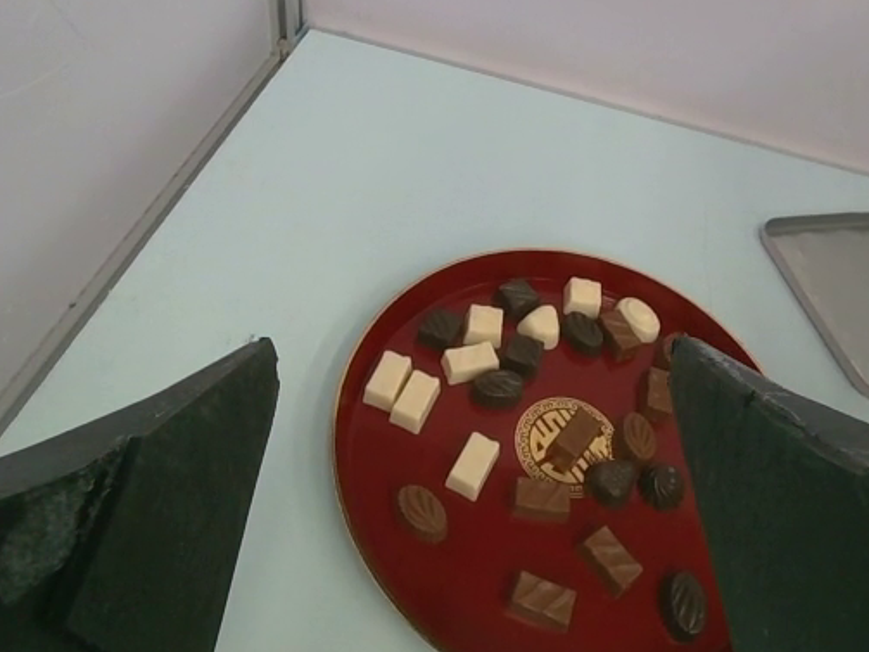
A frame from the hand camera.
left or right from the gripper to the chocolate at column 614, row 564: Right
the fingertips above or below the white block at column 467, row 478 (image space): Above
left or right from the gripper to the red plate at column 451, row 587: Left
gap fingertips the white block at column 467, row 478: 27.0 cm
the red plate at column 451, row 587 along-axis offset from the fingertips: 2.3 cm
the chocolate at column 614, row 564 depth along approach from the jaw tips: 3.4 cm
